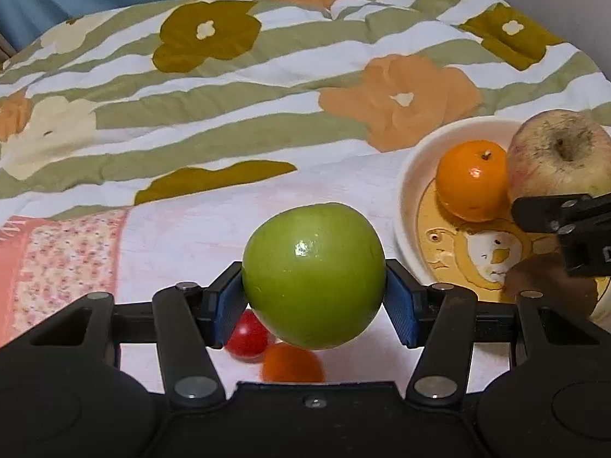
Prompt: Any idea how wide the green apple @ (x=312, y=265) is?
Response: Around 1.8 inches

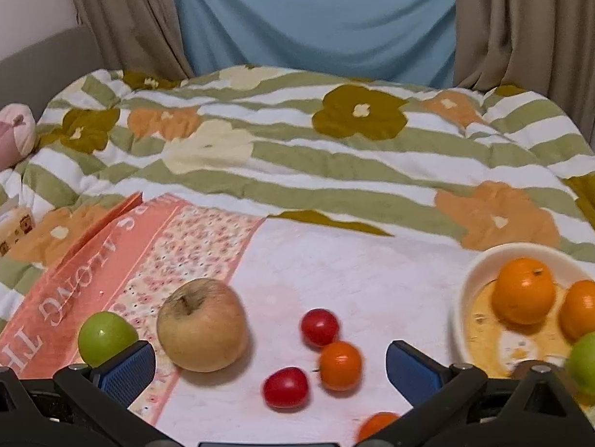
Prompt: Any idea how wide the russet apple @ (x=201, y=322) is?
Response: Around 2.6 inches

